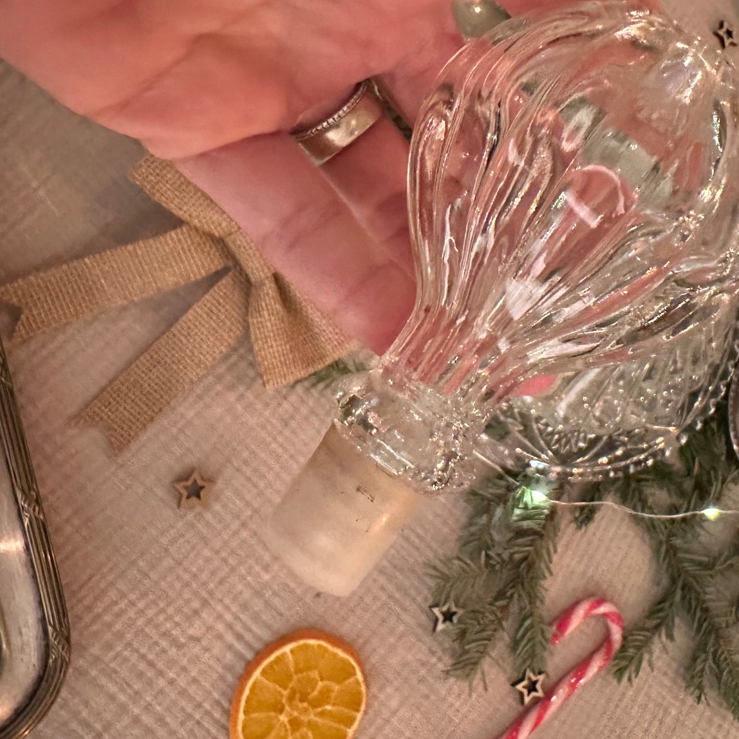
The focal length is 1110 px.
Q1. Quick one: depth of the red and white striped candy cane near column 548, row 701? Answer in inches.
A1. About 18.2 in.

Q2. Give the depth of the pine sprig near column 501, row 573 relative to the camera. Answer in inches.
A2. About 18.3 in.

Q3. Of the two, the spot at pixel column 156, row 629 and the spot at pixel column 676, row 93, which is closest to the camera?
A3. The spot at pixel column 676, row 93.

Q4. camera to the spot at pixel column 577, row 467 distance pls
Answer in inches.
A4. About 18.1 in.

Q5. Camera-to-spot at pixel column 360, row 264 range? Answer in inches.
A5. About 17.4 in.

